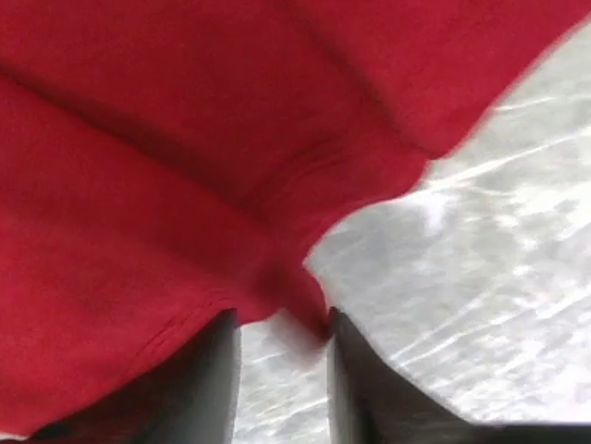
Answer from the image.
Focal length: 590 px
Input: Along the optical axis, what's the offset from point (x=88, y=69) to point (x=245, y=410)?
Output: 0.114m
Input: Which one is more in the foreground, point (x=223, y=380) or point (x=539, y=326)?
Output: Point (x=223, y=380)
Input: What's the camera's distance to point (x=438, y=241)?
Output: 0.192m
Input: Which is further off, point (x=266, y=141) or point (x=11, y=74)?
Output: Point (x=266, y=141)
